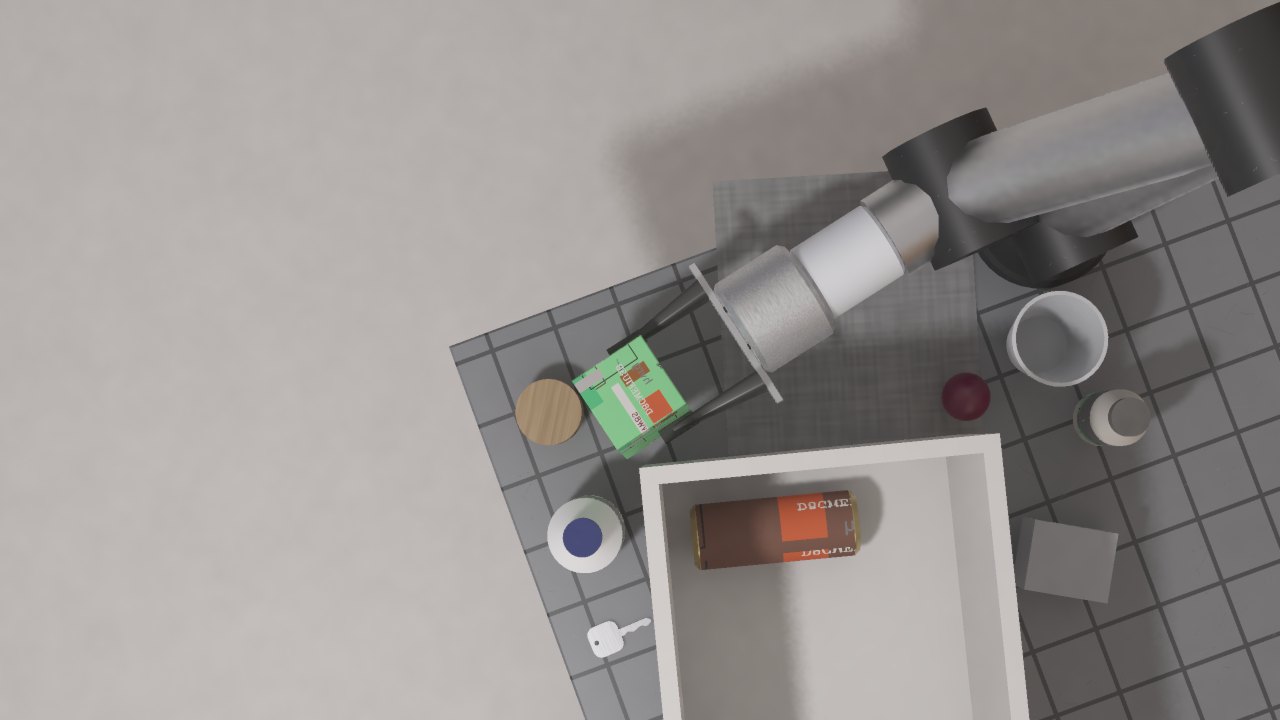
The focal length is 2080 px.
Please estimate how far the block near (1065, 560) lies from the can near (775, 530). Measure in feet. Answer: 0.8
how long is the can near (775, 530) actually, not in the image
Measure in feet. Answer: 0.4
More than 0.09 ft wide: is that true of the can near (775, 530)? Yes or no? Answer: Yes.
